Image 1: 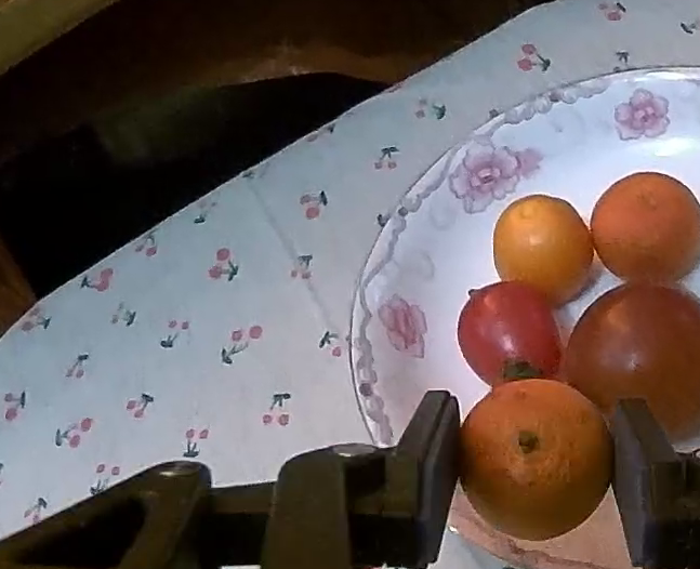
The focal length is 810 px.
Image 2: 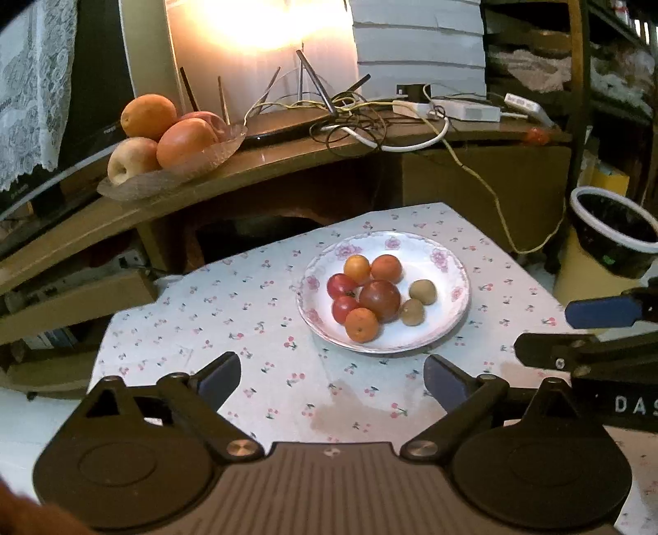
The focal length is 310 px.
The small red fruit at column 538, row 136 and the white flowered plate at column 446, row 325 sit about 448 mm from each other.
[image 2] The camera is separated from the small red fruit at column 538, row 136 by 421 mm.
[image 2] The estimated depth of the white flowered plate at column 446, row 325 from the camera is 259 mm.
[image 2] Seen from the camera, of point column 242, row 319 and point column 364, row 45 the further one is point column 364, row 45.
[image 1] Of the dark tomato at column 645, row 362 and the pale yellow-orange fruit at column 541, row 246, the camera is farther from the pale yellow-orange fruit.
